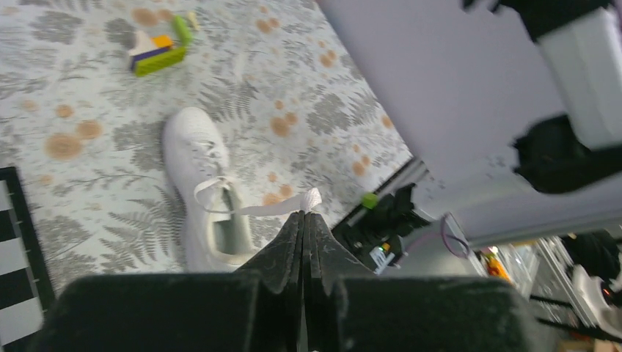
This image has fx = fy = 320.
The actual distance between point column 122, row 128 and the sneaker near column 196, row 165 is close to 0.143 metres.
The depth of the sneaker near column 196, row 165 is 0.452 metres.
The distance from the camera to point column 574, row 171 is 0.388 metres.
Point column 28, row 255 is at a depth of 0.359 metres.
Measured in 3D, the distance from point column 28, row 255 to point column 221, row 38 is 0.503 metres.
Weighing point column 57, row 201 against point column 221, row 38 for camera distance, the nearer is point column 57, row 201.
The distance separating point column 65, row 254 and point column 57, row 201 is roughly 0.071 metres.
